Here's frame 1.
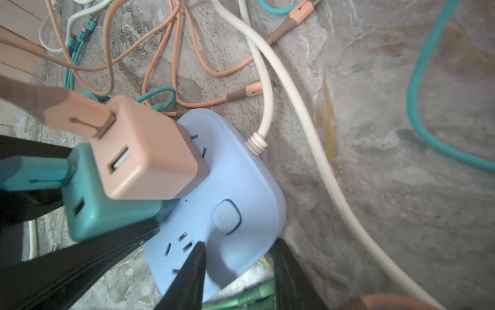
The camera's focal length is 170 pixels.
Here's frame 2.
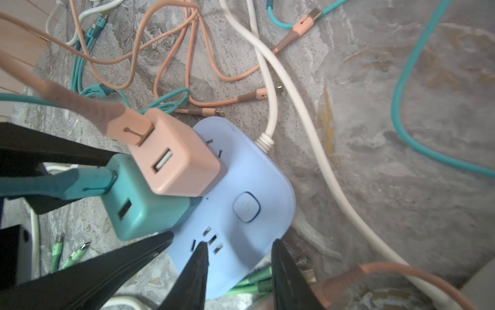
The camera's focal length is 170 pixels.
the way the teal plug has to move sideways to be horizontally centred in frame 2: right.
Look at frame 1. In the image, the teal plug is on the left.
